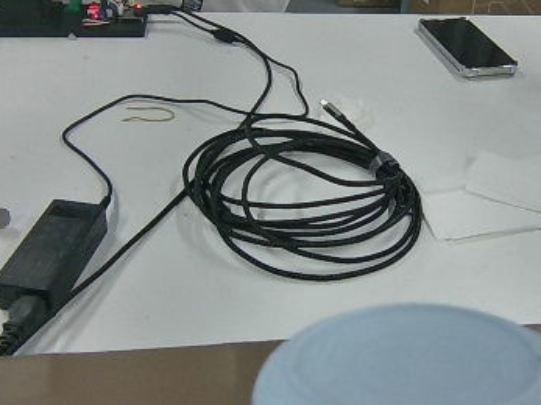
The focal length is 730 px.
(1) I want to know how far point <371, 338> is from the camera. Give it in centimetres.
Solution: approx. 13.0 centimetres
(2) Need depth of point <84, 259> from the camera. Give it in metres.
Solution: approx. 0.607 metres
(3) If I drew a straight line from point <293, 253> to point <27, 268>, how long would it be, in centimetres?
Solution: approx. 20.9 centimetres
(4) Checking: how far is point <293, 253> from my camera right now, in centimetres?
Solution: approx. 62.6 centimetres
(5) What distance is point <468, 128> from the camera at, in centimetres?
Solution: approx. 79.4 centimetres
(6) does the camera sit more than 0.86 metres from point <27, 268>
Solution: no
